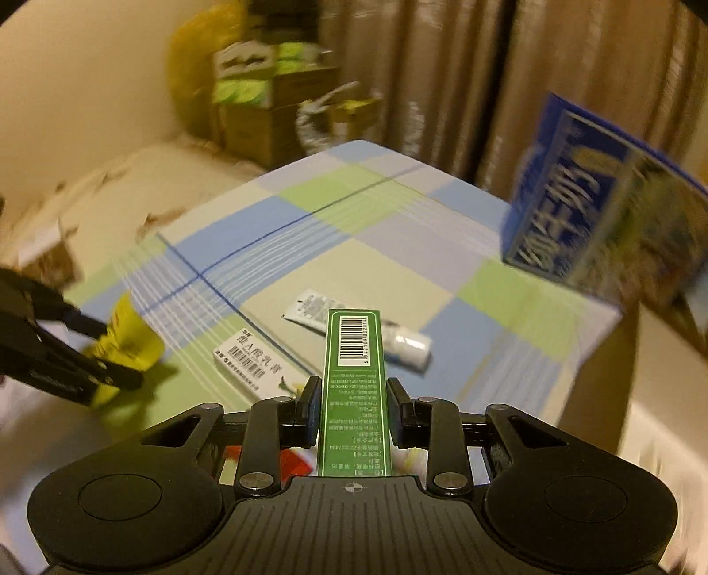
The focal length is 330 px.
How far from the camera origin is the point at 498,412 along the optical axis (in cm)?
8.3

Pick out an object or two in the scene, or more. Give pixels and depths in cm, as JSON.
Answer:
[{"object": "green box", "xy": [354, 389], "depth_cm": 12.2}]

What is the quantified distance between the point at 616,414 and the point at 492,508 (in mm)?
178

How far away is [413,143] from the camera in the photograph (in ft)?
5.020

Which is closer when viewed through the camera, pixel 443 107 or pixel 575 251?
pixel 575 251

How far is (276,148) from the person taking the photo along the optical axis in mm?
1093

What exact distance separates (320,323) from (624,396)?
9.98 inches

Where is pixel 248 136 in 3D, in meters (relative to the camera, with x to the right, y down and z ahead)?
(-0.386, -0.629, 1.068)

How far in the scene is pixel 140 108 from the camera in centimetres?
113.4

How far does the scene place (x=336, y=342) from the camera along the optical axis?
0.463 ft

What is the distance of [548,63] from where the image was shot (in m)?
0.863

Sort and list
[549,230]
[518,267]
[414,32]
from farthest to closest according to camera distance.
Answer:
[414,32] → [518,267] → [549,230]

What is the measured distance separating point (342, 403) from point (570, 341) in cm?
32.1

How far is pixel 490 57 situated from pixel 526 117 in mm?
293

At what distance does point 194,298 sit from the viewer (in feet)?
1.026

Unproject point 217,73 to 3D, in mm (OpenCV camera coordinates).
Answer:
(-555, -960, 1030)

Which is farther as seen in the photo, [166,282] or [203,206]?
[203,206]

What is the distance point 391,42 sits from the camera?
1.187 meters
